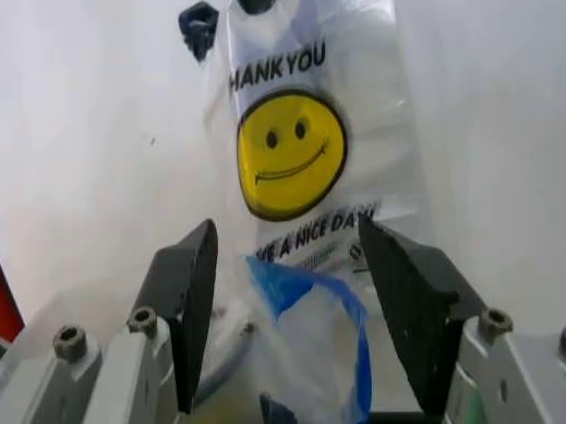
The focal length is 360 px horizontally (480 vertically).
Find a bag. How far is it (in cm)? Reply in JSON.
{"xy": [310, 116], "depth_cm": 44.0}
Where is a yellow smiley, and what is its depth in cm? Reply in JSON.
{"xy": [292, 140], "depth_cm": 43.4}
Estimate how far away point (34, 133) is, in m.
0.675
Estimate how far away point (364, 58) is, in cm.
39.4
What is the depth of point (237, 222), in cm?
47.0
